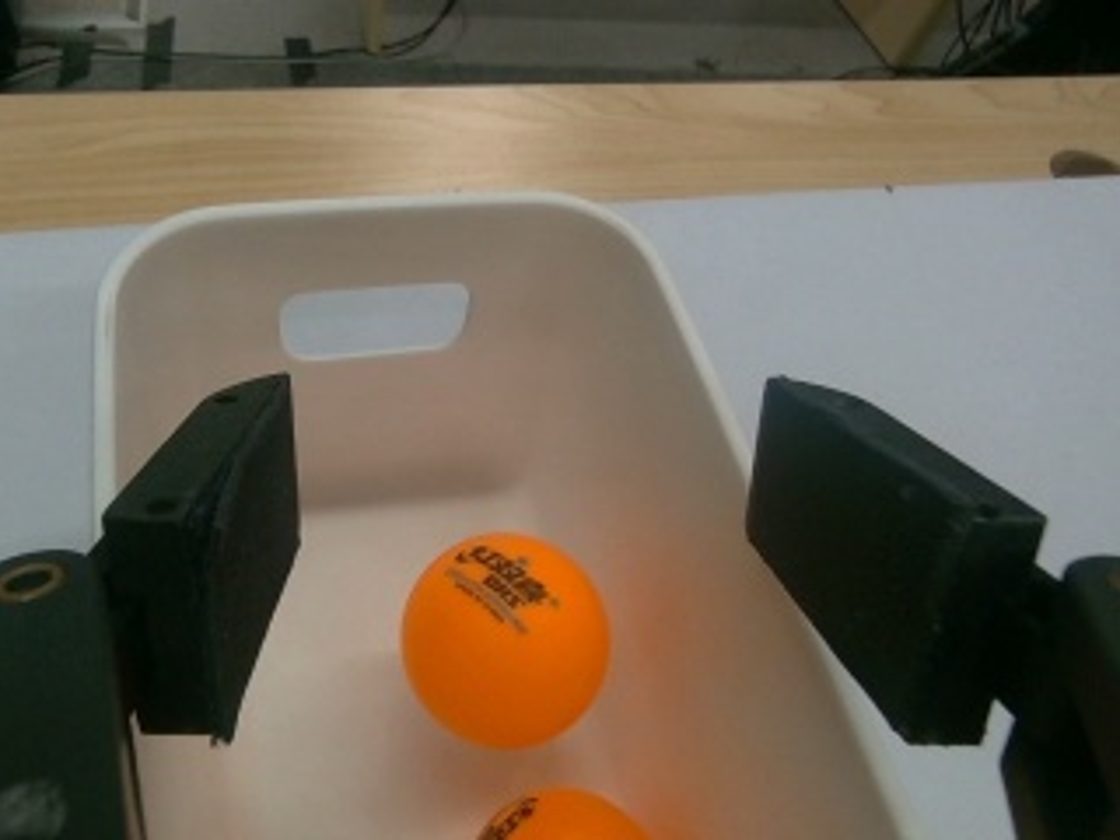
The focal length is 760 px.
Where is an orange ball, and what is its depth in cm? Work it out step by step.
Location: (502, 621)
Opposite edges: (431, 566), (579, 714)
Size in pixels = √((579 - 431)² + (714 - 566)²) = 209 px
Real size ≈ 4.0 cm
Depth = focal length · real size / size in pixels = 760 · 4.0 / 209 = 14.5 cm
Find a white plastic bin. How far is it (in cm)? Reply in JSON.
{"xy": [533, 421], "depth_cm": 19.5}
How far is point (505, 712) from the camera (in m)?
0.141
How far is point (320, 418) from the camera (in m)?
0.187
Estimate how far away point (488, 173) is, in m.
0.329
